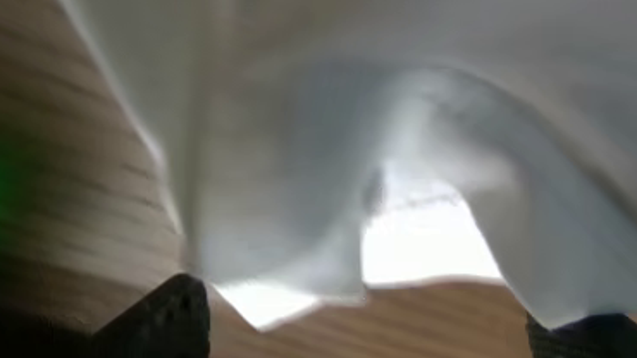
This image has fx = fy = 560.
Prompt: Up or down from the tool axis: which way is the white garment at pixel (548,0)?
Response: Up

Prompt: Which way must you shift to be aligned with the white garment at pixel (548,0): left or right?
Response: Right

